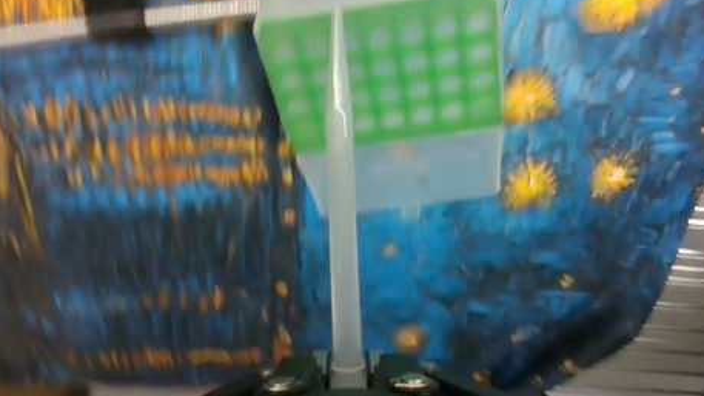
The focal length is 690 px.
Along the camera's viewing axis, point (291, 291) is 70 cm out.
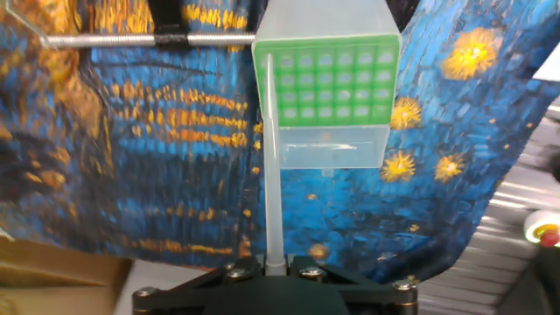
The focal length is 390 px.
Along the camera's viewing axis, point (17, 69) is 53 cm out.
